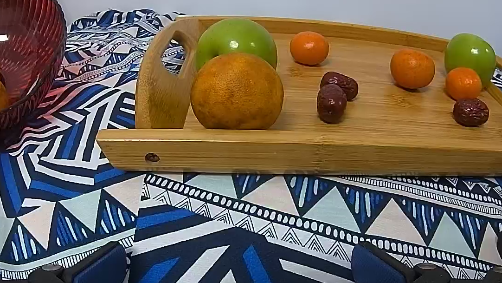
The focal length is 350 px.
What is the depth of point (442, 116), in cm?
24.0
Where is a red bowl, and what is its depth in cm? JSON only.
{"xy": [22, 26], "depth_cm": 28.2}
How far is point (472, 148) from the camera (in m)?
0.176
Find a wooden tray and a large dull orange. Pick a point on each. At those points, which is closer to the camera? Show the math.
Wooden tray: at (419, 122), depth ~ 23.0 cm
Large dull orange: at (236, 91), depth ~ 17.0 cm
Comparison: 17.0 < 23.0
Answer: large dull orange
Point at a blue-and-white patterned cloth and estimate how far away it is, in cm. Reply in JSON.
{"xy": [236, 256], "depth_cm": 15.5}
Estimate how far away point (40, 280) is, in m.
0.079
